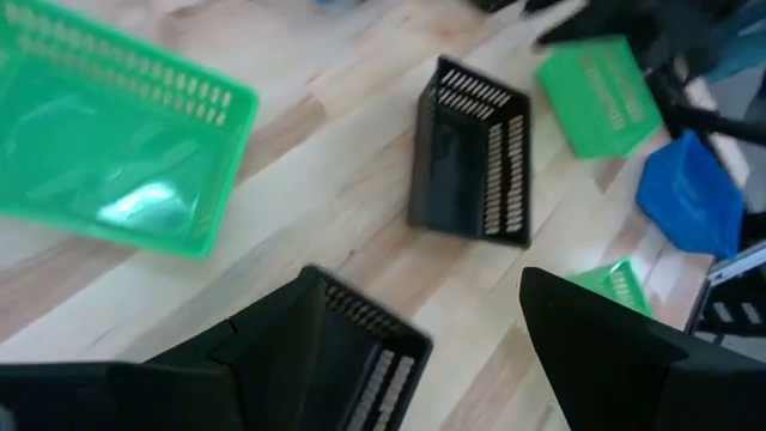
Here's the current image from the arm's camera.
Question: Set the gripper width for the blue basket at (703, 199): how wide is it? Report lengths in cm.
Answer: Looks like 17.7 centimetres.

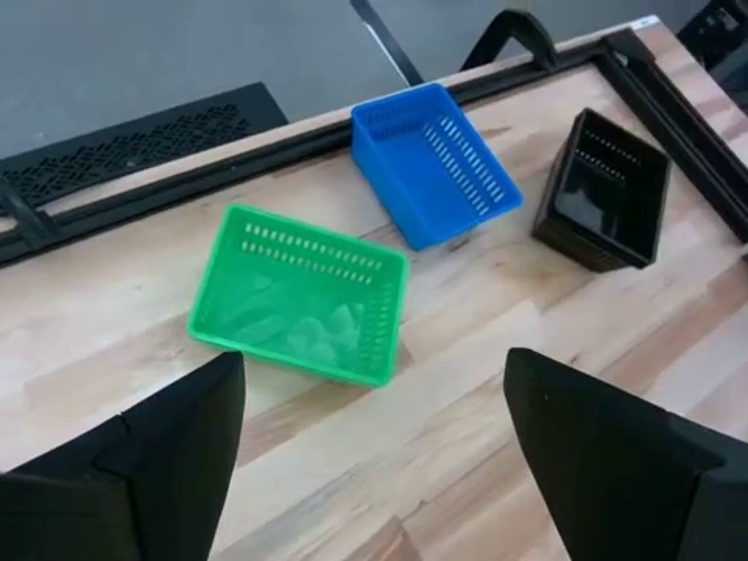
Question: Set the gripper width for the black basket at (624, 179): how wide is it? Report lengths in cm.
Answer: Looks like 12.3 centimetres.

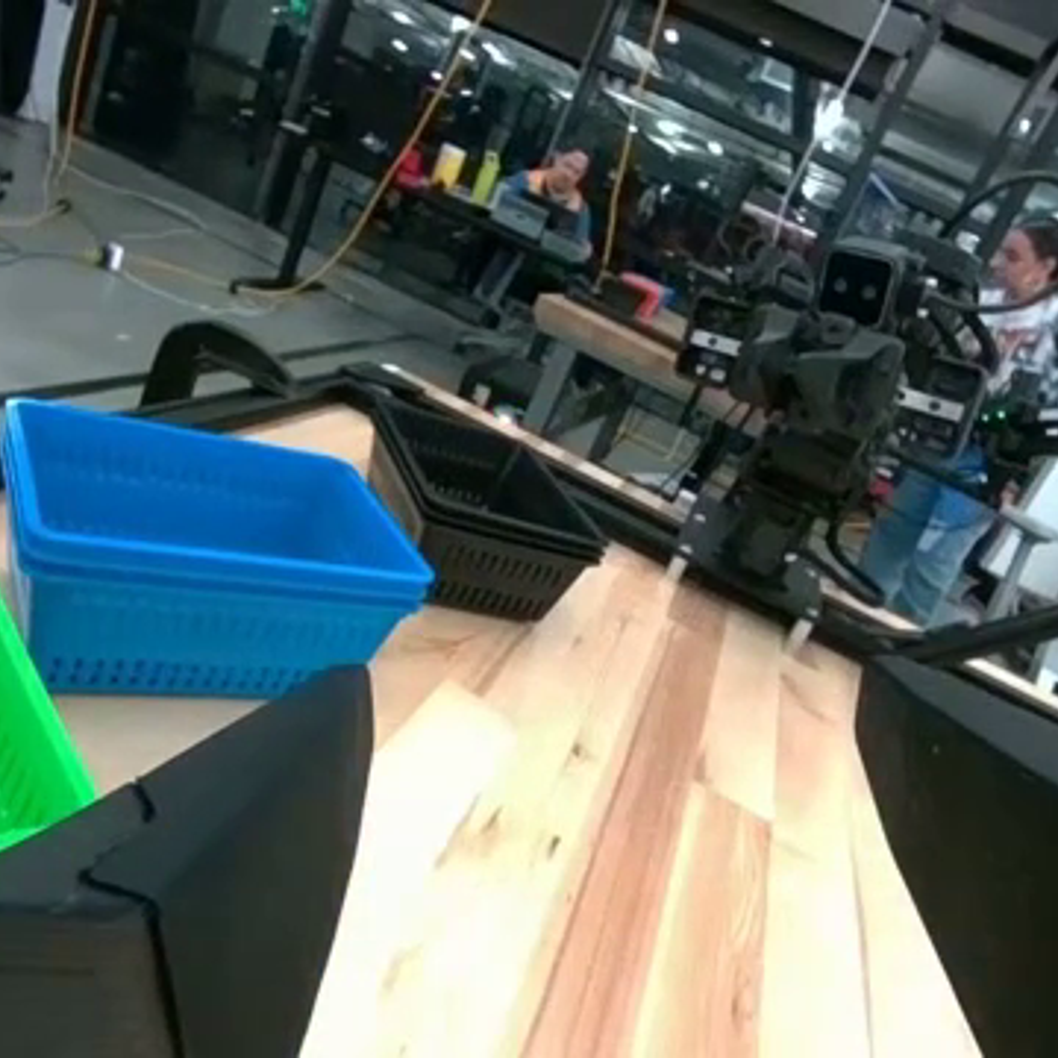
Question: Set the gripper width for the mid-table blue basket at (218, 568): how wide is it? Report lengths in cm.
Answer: Looks like 15.4 centimetres.

